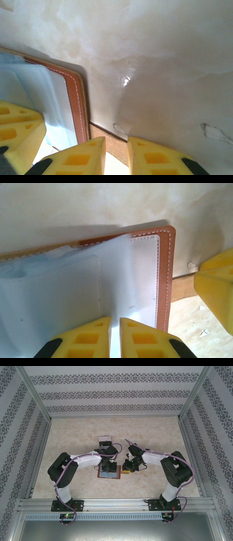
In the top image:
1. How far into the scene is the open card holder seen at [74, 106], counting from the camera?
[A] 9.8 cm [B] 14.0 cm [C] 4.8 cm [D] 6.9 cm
A
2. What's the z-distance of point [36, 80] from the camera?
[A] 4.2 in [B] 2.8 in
A
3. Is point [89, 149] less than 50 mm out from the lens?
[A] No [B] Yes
A
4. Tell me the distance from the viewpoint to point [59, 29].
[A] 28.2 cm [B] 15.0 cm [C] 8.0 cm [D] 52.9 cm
C
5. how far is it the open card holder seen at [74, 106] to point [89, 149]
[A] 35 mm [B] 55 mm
A
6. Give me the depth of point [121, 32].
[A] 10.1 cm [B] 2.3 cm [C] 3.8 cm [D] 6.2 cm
D
